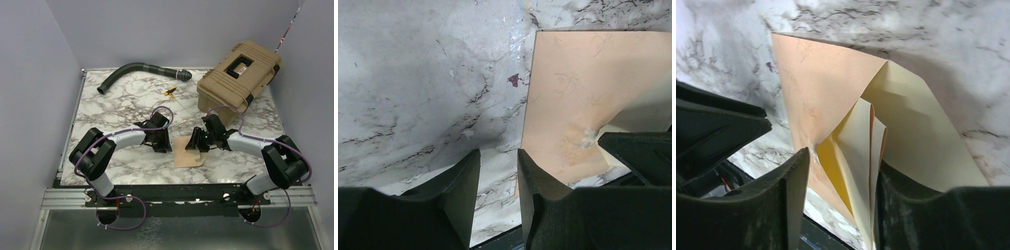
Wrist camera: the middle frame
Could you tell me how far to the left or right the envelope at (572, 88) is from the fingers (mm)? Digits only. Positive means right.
+56
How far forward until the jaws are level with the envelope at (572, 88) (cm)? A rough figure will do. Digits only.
4
